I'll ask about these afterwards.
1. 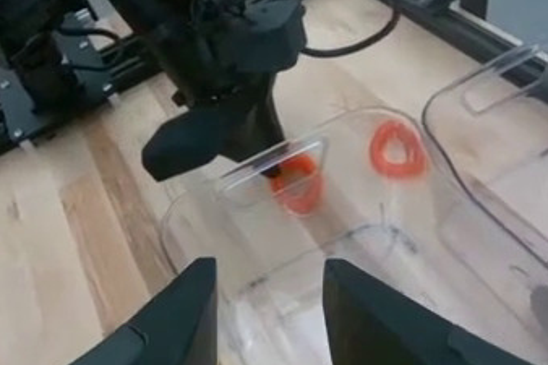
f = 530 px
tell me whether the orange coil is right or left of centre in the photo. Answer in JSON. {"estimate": "right"}
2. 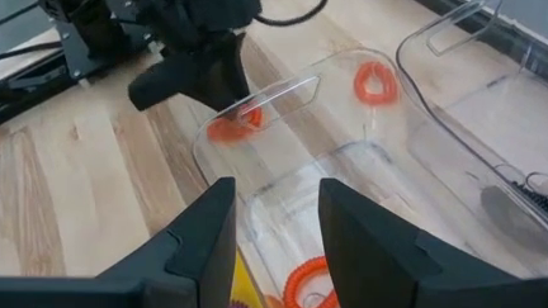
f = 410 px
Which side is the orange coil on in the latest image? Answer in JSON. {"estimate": "right"}
